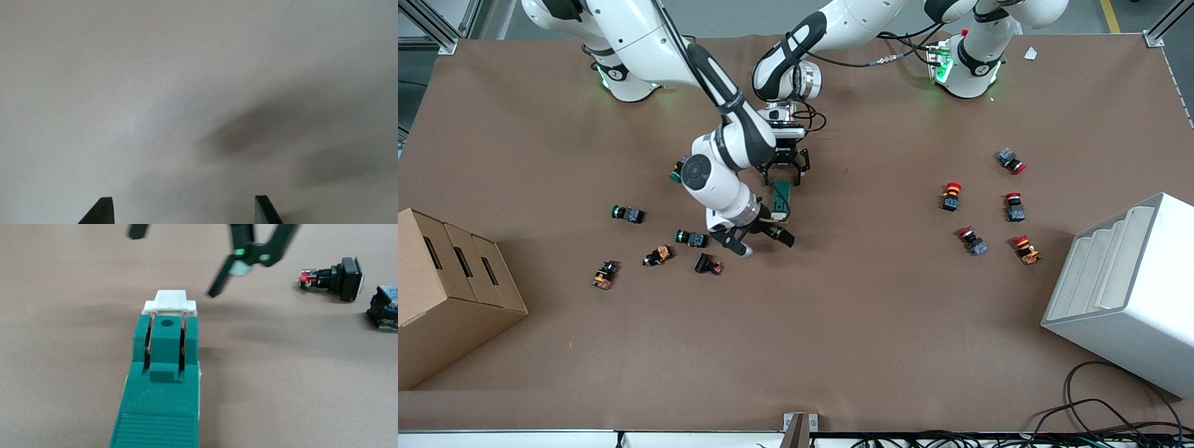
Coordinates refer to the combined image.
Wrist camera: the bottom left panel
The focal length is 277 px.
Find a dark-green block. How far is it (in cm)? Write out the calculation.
Pixel: (159, 406)
Opposite edges: (124, 389), (200, 391)
Size in pixels = sqrt((200 - 124)^2 + (391 - 389)^2) = 76 px
True size: about 4.3 cm
Depth = focal length * true size / size in pixels = 277 * 4.3 / 76 = 15.7 cm
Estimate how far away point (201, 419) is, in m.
0.181
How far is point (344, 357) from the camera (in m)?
0.233
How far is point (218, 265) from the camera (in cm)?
38.7
